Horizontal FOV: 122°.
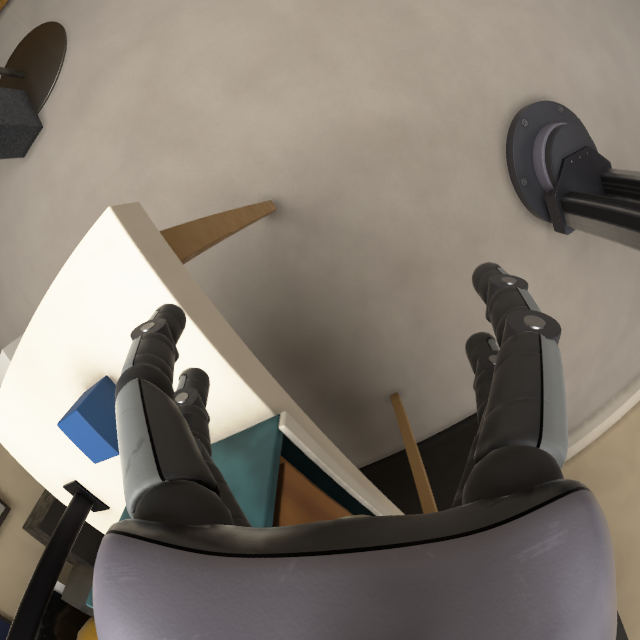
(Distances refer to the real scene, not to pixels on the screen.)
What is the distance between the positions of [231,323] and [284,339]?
7.90 inches

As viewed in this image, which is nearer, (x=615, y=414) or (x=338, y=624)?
(x=338, y=624)

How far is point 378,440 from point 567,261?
1.165 m

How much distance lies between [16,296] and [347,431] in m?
1.818

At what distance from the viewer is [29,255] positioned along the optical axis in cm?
90.4

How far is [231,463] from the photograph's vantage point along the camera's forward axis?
0.199 m

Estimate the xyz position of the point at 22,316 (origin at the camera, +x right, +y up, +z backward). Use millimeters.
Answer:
(-1561, 18, -1030)

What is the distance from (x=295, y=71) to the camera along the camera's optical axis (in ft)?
2.296

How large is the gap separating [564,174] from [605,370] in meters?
1.298

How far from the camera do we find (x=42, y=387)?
0.222m

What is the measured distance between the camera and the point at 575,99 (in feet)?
2.139

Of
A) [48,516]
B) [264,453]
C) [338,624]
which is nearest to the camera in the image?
[338,624]

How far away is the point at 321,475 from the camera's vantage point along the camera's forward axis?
24.9cm

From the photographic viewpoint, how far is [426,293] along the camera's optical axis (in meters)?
1.008

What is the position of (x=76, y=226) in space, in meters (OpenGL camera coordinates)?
(-0.958, 0.368, -0.874)

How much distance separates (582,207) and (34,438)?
1336 millimetres

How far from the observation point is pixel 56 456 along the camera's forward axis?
276 millimetres

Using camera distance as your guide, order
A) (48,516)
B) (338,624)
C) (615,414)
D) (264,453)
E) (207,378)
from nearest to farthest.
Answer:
(338,624)
(207,378)
(264,453)
(48,516)
(615,414)

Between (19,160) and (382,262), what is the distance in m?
1.645

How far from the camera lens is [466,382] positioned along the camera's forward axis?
1176mm

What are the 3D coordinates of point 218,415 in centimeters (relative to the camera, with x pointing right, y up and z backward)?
(-8.2, -7.7, -22.5)

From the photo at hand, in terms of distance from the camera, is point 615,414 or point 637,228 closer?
point 637,228

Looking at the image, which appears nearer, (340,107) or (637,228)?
(637,228)
